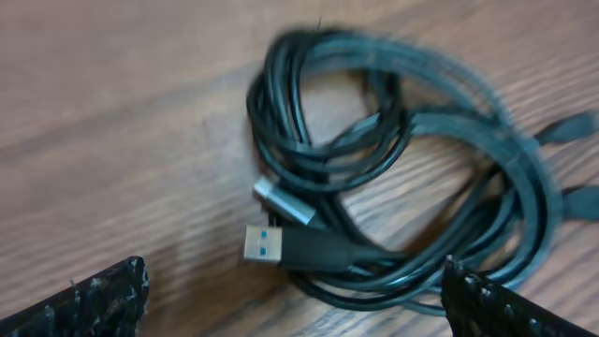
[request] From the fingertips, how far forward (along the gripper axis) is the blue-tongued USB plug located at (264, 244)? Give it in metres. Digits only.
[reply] 0.019
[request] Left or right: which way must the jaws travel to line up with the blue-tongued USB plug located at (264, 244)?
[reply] left
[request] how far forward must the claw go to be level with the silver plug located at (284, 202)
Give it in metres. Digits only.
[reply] 0.036
